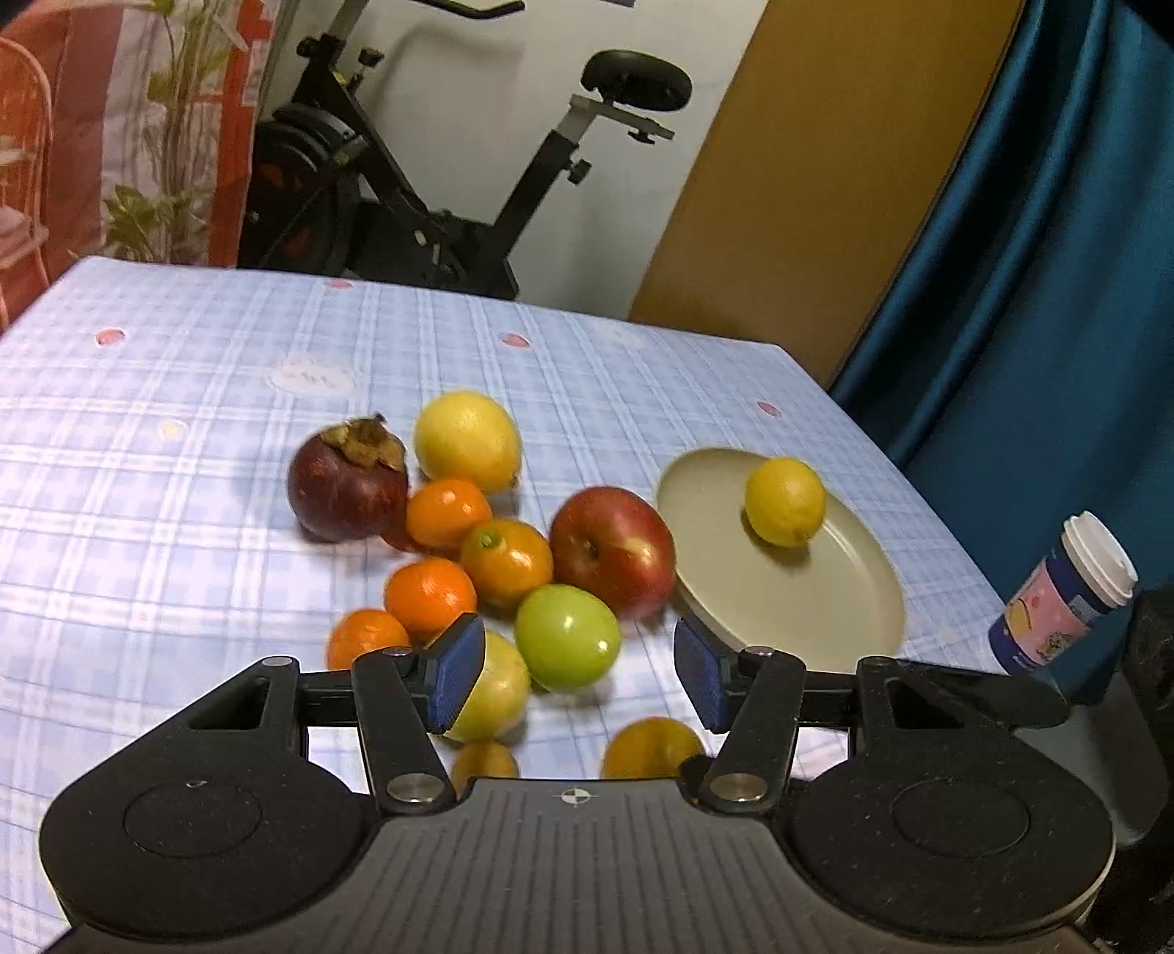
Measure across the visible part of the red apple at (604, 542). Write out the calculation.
Physical span ≈ 6.7 cm
Edge pixels: (556, 514), (673, 582)
Span in pixels = √((673 − 556)² + (582 − 514)²) = 135 px
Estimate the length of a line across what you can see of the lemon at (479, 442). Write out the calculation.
Physical span ≈ 6.0 cm
Edge pixels: (415, 425), (520, 453)
Span in pixels = √((520 − 415)² + (453 − 425)²) = 109 px
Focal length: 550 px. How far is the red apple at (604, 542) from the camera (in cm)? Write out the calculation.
Depth = focal length × physical span ÷ span in pixels = 550 × 6.7 ÷ 135 = 27.3 cm
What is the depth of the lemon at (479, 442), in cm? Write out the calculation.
Depth = focal length × physical span ÷ span in pixels = 550 × 6.0 ÷ 109 = 30.3 cm
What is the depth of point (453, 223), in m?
1.045
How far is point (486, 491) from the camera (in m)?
0.295
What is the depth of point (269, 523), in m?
0.252
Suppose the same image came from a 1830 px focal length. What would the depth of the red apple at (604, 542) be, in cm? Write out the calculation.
Depth = focal length × physical span ÷ span in pixels = 1830 × 6.7 ÷ 135 = 90.8 cm
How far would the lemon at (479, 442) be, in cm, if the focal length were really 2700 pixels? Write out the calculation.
Depth = focal length × physical span ÷ span in pixels = 2700 × 6.0 ÷ 109 = 148.6 cm
